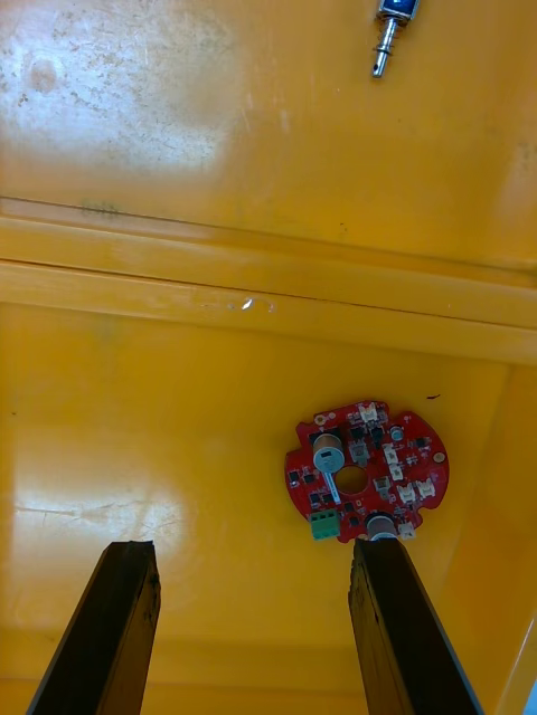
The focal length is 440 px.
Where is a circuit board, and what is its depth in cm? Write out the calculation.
Pixel: (399, 467)
Edges: (285, 476), (448, 465)
Size in the image = √((448 − 285)² + (476 − 465)²) = 163 px
Actual size ≈ 9.1 cm
Distance from the camera = focal length × actual size ÷ size in the image = 440 × 9.1 ÷ 163 = 24.6 cm
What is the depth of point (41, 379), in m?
0.234
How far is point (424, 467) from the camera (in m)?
0.244
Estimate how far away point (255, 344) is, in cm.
23.4
